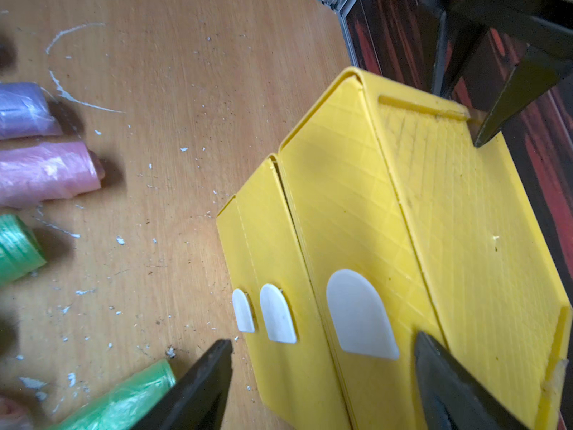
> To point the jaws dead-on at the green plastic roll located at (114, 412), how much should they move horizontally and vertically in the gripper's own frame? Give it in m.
Move 0.139m to the left and 0.097m down.
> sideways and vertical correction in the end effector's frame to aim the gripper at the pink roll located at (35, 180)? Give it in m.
It's 0.206m to the left and 0.030m up.
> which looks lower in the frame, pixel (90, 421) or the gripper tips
In the frame, pixel (90, 421) appears lower than the gripper tips.
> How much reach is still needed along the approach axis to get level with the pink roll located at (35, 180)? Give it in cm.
About 10.1cm.
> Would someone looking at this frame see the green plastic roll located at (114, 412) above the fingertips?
No.
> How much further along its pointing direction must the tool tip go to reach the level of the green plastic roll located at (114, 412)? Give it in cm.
2.6cm forward.
